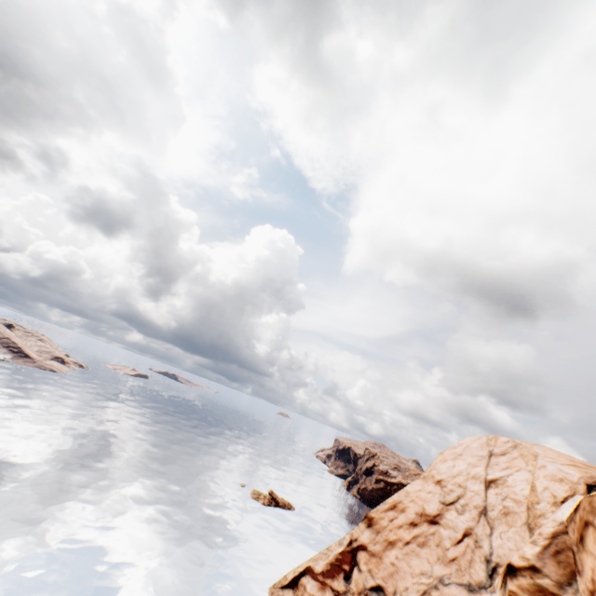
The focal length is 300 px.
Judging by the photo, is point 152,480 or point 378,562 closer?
point 378,562

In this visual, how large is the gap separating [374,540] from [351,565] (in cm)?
437

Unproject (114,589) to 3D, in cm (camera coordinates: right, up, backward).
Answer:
(-1826, -2898, -2958)

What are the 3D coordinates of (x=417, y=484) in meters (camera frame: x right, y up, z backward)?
(17.62, -27.49, -43.88)

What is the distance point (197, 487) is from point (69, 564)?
31980mm

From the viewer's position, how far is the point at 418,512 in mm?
39781

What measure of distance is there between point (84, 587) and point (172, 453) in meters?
49.1

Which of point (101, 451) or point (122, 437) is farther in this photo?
point (122, 437)

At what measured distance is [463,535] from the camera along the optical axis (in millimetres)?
33562

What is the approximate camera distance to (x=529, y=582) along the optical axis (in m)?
14.2

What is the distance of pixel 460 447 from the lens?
44094 millimetres

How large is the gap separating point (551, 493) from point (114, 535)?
160ft

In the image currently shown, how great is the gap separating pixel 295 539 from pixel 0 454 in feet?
164

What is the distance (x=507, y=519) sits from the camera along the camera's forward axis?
30609 millimetres

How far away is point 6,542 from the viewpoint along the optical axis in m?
30.4

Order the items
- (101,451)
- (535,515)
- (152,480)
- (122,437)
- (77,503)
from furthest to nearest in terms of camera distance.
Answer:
(122,437) > (101,451) > (152,480) > (77,503) > (535,515)

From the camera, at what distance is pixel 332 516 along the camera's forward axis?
2847 inches

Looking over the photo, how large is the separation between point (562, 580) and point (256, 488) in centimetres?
7068

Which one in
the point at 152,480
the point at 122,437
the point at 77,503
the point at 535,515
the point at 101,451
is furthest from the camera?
the point at 122,437

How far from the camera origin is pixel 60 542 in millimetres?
32969

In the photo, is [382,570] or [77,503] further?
[77,503]

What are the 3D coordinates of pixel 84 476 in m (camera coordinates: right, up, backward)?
(-34.90, -29.12, -48.66)

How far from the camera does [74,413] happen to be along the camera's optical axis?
7806cm
